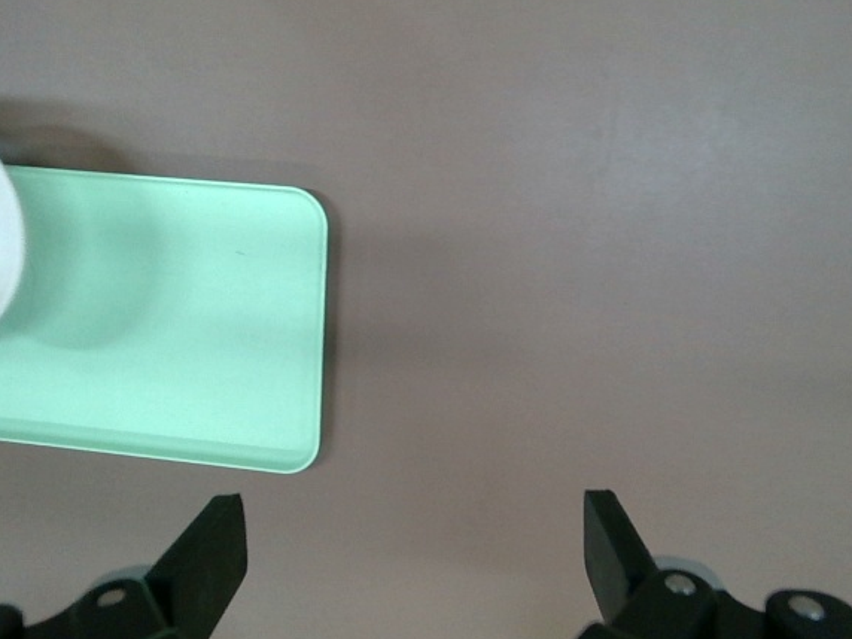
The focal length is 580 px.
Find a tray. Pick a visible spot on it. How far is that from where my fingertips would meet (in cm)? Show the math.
Where the fingertips would meet: pixel (415, 502), depth ≈ 16.4 cm
Tray: pixel (160, 334), depth ≈ 53.2 cm
Ahead = object depth - fingertip depth = 53.2 - 16.4 = 36.8 cm
Right of the fingertips ≈ -26.1 cm
Down from the fingertips ≈ -2.1 cm
Total distance = √(ahead² + right² + down²) = √(36.8² + (-26.1)² + (-2.1)²) = 45.2 cm
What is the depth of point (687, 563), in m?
0.531
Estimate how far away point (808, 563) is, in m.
0.521
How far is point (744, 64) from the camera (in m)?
0.453
